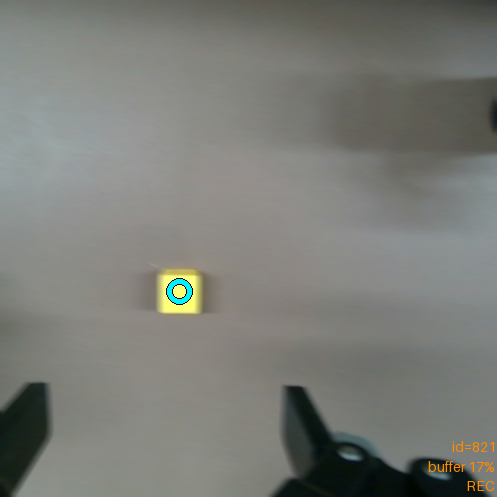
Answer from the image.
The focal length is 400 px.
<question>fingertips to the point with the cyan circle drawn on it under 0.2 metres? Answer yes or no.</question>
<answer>No.</answer>
